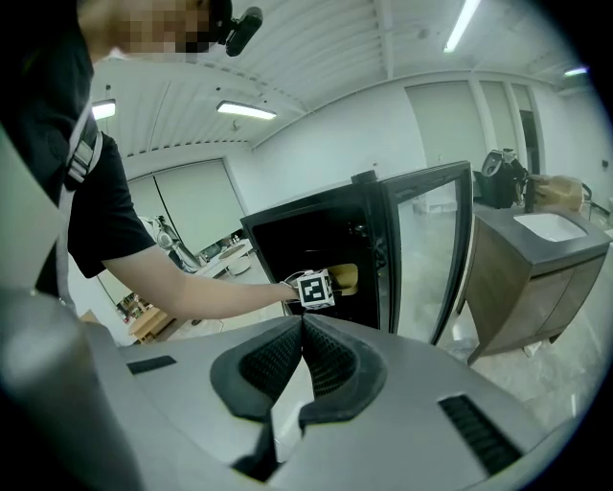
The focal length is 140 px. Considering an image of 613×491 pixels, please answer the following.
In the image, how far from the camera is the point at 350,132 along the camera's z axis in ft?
8.71

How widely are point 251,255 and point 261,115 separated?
9.584 ft

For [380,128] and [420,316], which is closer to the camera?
[420,316]

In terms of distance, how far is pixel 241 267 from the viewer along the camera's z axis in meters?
2.78

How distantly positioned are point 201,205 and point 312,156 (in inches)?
112.10

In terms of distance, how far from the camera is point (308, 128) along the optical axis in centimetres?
295.0

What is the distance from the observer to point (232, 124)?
2.42m

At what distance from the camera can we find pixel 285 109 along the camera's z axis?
256.1cm

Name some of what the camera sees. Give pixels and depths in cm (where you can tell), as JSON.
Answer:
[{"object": "fridge", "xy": [317, 244], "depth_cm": 44.2}, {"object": "container", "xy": [346, 279]}]

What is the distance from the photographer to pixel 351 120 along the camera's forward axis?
8.258 feet

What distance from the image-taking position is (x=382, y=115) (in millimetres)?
2204

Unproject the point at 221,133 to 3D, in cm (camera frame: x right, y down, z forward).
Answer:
(-194.2, -252.1, 260.2)

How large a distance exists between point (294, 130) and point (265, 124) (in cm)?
74.9

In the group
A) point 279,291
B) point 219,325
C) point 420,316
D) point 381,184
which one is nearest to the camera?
point 381,184

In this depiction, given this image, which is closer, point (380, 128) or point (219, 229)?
point (380, 128)

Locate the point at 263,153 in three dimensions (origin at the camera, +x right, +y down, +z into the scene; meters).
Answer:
(-1.204, -2.548, 3.688)

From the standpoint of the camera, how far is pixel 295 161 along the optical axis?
11.365 ft

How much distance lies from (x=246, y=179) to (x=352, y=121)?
2.98 m
